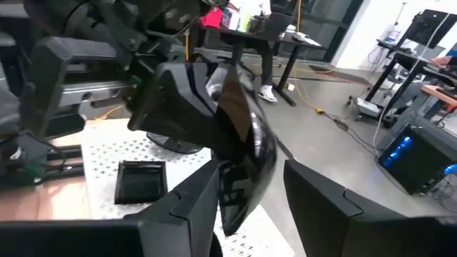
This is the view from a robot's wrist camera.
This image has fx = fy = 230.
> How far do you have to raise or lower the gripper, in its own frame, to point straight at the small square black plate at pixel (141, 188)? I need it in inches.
down 4.7
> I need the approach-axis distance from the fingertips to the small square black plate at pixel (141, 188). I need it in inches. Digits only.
6.0
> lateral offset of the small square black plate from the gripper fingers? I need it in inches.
left 5.0
